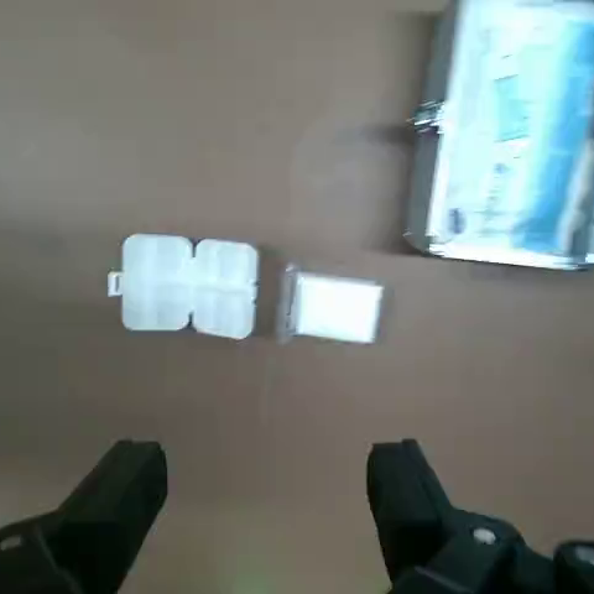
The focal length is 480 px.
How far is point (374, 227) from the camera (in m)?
0.556
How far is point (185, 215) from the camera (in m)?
0.557
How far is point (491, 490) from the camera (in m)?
0.619
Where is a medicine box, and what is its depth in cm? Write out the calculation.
Location: (157, 285)
Edge pixels: (108, 278), (257, 292)
Apparent size = √((257 − 108)² + (292 − 278)²) = 150 px
Actual size ≈ 17.0 cm
Depth = focal length × actual size / apparent size = 480 × 17.0 / 150 = 54.4 cm
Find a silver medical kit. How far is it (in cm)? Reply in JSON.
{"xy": [525, 136], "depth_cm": 44.7}
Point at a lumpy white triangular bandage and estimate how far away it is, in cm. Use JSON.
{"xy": [191, 286], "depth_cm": 56.0}
